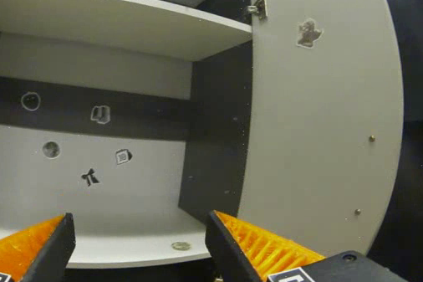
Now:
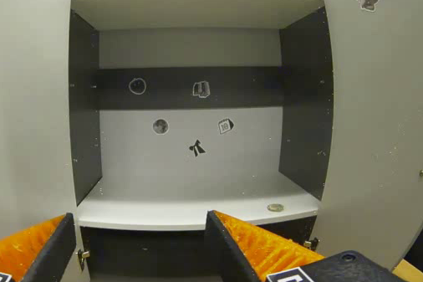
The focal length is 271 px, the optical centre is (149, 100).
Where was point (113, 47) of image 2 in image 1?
[11, 53]
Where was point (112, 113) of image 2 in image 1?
out of view
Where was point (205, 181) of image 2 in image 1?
[96, 214]
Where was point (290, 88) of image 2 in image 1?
[195, 124]
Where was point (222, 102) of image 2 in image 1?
[122, 131]
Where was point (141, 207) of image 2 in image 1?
hidden
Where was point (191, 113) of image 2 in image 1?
[87, 139]
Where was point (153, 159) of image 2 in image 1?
[38, 185]
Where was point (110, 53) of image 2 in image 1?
[7, 60]
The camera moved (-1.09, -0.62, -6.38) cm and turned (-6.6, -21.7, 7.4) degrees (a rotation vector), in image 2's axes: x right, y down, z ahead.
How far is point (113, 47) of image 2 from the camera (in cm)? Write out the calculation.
In image 1: (11, 53)
Lens distortion: too large to triangulate
Estimated depth ≈ 64.7 cm
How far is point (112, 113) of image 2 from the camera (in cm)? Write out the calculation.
In image 1: out of view, so can't triangulate
Estimated depth ≈ 65.6 cm
